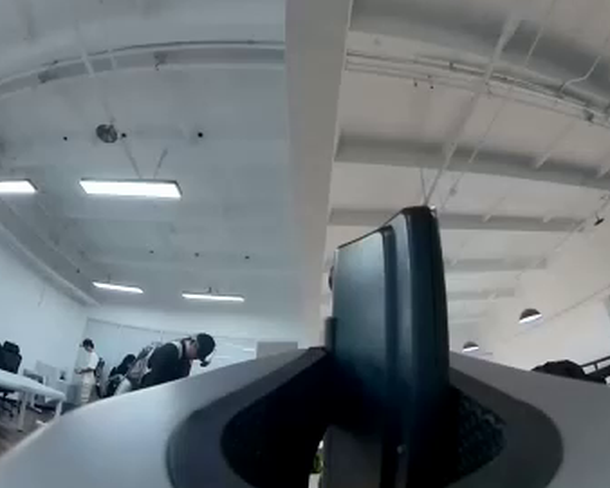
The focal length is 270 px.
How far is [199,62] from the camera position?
207.1 centimetres

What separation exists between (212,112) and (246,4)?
1.32 m

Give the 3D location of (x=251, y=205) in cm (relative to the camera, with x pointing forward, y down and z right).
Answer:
(421.7, -58.7, -82.3)

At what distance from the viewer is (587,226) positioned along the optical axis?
4.04m

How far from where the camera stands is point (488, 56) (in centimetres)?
168.0

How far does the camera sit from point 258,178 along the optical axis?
3.68m

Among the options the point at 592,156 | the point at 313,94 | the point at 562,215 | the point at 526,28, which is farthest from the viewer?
the point at 562,215

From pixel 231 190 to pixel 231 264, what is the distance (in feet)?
7.89

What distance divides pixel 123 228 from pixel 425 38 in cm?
570.2

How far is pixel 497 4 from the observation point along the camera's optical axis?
139.9 cm

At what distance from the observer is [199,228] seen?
4.85 m

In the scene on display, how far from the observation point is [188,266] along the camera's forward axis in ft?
20.33

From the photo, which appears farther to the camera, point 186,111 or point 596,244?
point 596,244

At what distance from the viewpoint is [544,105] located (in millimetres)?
1943

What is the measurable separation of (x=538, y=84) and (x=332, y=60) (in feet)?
8.04

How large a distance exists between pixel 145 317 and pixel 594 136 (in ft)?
30.81

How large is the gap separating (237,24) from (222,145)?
157.6 cm

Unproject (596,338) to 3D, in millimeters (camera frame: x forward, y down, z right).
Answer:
(3924, 2376, 6358)

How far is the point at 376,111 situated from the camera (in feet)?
8.57

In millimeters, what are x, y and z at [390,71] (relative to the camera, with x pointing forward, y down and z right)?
(1964, -1460, 679)

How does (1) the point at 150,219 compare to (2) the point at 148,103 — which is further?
(1) the point at 150,219

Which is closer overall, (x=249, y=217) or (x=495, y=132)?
(x=495, y=132)

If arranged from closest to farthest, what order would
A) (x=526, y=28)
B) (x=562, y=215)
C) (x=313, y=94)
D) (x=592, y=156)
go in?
(x=313, y=94), (x=526, y=28), (x=592, y=156), (x=562, y=215)
